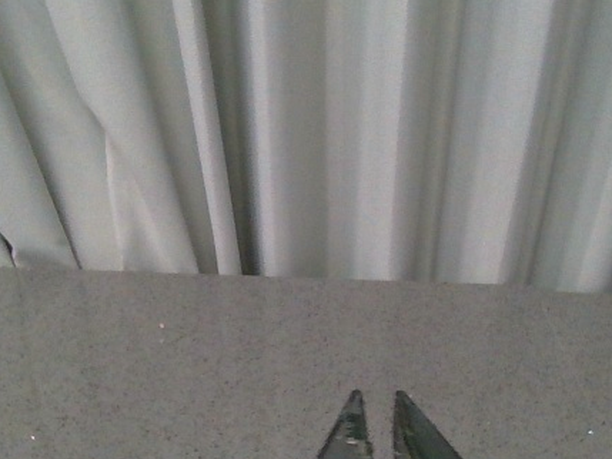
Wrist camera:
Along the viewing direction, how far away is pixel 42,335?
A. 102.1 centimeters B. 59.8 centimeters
B. 59.8 centimeters
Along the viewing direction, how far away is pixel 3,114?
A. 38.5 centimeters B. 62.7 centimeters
B. 62.7 centimeters
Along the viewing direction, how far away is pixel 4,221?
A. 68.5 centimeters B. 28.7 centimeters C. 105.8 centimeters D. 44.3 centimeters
A. 68.5 centimeters
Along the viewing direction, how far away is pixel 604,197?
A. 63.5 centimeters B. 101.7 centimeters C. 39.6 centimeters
A. 63.5 centimeters
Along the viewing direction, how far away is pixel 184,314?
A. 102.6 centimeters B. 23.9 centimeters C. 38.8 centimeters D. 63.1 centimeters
D. 63.1 centimeters
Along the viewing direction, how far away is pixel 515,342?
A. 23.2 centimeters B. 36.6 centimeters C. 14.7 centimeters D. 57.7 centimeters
D. 57.7 centimeters
